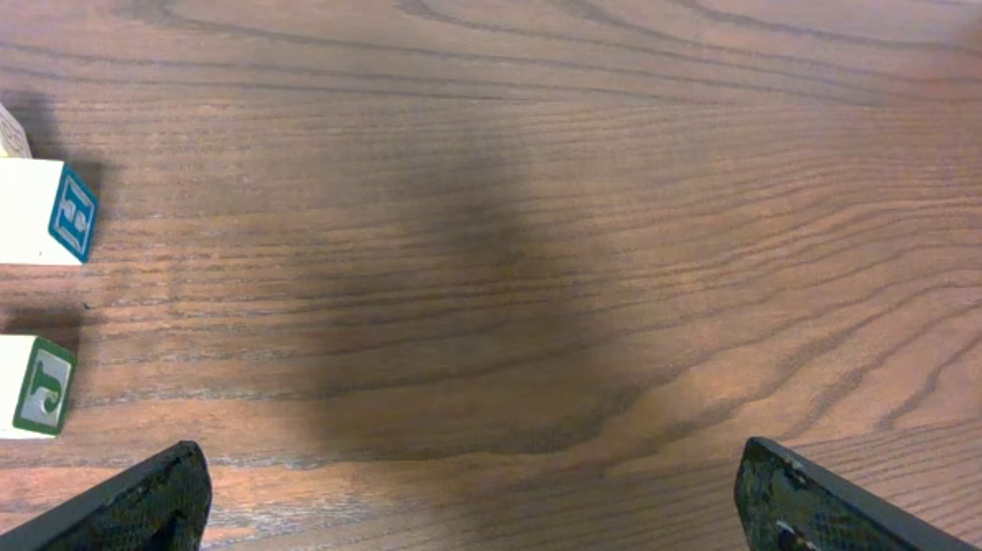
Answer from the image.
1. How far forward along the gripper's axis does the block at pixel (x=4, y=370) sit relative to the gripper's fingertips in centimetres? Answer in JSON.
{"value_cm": 7.0}
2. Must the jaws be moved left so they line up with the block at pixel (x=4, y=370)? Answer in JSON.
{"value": true}
